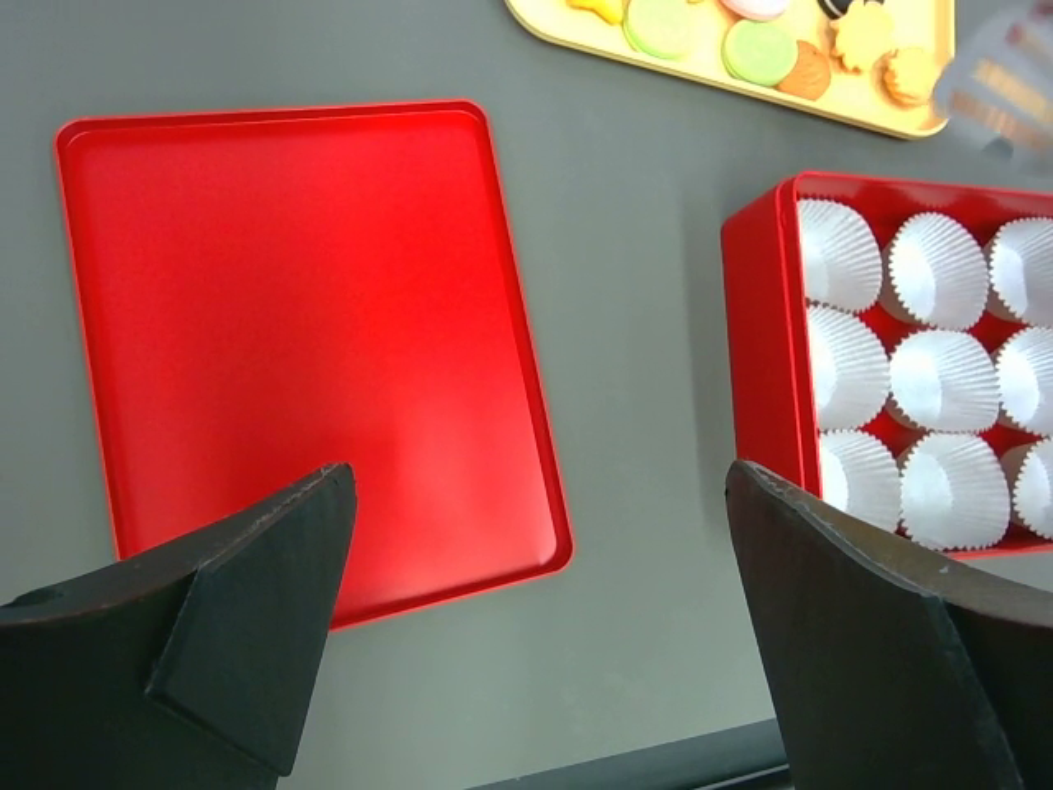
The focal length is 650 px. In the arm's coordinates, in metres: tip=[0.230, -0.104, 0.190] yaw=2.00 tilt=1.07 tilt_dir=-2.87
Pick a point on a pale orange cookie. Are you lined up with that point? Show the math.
Pale orange cookie: pixel (912, 69)
Going straight down, the gripper lands at: (445, 494)
Offset right in the image ≈ 0.287 m
Offset up in the image ≈ 0.269 m
Image right, in the arm's axes = (cos(yaw), sin(yaw)) = (cos(2.00), sin(2.00)) = (-0.416, 0.909)
Image up, in the arm's axes = (-sin(yaw), cos(yaw)) = (-0.909, -0.416)
Move = offset right * image right + offset up * image up = 0.287 * (-0.416, 0.909) + 0.269 * (-0.909, -0.416) = (-0.364, 0.149) m
Goal = tip + move = (0.230, -0.104) + (-0.364, 0.149) = (-0.134, 0.045) m
Distance to move = sqrt((-0.364)^2 + 0.149^2) = 0.393 m
Lined up (within 0.02 m)? 0.393 >= 0.02, so no
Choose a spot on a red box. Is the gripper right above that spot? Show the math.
Red box: pixel (777, 435)
Going straight down, the gripper lands at: (445, 494)
Offset right in the image ≈ 0.162 m
Offset up in the image ≈ 0.029 m
Image right, in the arm's axes = (cos(yaw), sin(yaw)) = (cos(2.00), sin(2.00)) = (-0.416, 0.909)
Image up, in the arm's axes = (-sin(yaw), cos(yaw)) = (-0.909, -0.416)
Move = offset right * image right + offset up * image up = 0.162 * (-0.416, 0.909) + 0.029 * (-0.909, -0.416) = (-0.094, 0.135) m
Goal = tip + move = (0.230, -0.104) + (-0.094, 0.135) = (0.136, 0.031) m
Distance to move = sqrt((-0.094)^2 + 0.135^2) = 0.165 m
Lined up (within 0.02 m)? 0.165 >= 0.02, so no
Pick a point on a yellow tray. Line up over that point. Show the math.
Yellow tray: pixel (858, 99)
Going straight down, the gripper lands at: (445, 494)
Offset right in the image ≈ 0.258 m
Offset up in the image ≈ 0.253 m
Image right, in the arm's axes = (cos(yaw), sin(yaw)) = (cos(2.00), sin(2.00)) = (-0.416, 0.909)
Image up, in the arm's axes = (-sin(yaw), cos(yaw)) = (-0.909, -0.416)
Move = offset right * image right + offset up * image up = 0.258 * (-0.416, 0.909) + 0.253 * (-0.909, -0.416) = (-0.337, 0.129) m
Goal = tip + move = (0.230, -0.104) + (-0.337, 0.129) = (-0.107, 0.025) m
Distance to move = sqrt((-0.337)^2 + 0.129^2) = 0.361 m
Lined up before the move (within 0.02 m)? 0.361 >= 0.02, so no
